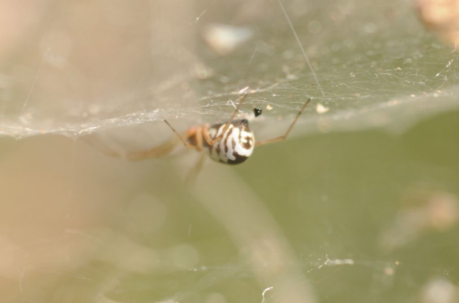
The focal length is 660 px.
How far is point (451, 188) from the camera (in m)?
0.053
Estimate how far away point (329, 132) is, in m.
0.057
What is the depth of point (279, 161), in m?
0.057
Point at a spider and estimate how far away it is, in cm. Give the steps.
Location: (218, 140)
Endpoints: (124, 155), (293, 125)
Size in the image = √((293 - 124)² + (155 - 125)²) = 172 px
Actual size ≈ 1.2 cm
Distance from the camera = focal length · actual size / size in the image = 660 · 1.2 / 172 = 4.6 cm
